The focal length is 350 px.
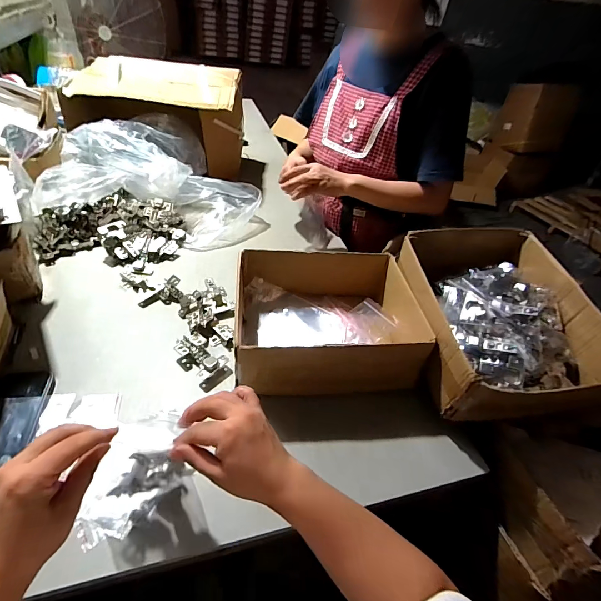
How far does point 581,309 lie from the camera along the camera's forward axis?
60.9cm

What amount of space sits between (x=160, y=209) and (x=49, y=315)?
1.287ft

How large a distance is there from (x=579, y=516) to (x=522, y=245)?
0.466 metres

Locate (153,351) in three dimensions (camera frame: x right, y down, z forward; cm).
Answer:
(-26.9, 9.2, 63.0)

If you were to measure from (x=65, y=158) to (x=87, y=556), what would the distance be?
86.3 centimetres

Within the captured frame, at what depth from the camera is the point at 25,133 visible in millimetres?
897

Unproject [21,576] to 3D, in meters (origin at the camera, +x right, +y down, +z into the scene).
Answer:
(-0.219, 0.216, 0.269)

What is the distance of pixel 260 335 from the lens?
67.7 centimetres

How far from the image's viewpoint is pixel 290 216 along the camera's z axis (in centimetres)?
105.1

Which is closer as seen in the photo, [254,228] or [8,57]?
[254,228]

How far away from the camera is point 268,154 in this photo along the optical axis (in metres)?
1.380

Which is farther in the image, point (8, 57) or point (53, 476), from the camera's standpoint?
point (8, 57)

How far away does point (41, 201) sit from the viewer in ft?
2.704

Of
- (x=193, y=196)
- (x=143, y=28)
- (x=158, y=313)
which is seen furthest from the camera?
(x=143, y=28)

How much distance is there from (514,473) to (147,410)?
0.566m

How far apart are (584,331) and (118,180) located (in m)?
1.026

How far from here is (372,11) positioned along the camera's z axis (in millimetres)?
1138

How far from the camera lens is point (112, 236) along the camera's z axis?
0.781 metres

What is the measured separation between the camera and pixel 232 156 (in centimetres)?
114.0

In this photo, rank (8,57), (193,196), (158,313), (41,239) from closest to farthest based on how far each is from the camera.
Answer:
(158,313) < (41,239) < (193,196) < (8,57)

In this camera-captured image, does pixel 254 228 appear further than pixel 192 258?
Yes

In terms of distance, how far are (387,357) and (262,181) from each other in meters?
0.877

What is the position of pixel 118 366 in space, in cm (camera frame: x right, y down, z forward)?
(-31.8, 11.4, 60.1)
